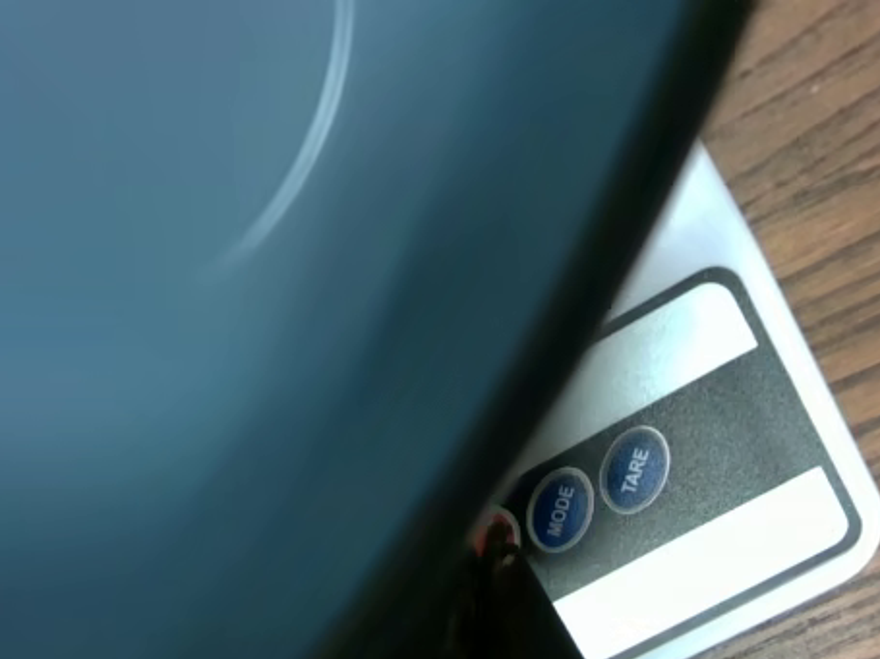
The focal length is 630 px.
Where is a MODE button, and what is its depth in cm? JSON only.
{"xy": [559, 511], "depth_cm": 10.7}
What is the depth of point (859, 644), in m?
0.124
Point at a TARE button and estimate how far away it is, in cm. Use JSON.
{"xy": [635, 466], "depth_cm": 10.5}
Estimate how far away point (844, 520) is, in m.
0.106
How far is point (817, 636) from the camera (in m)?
0.124
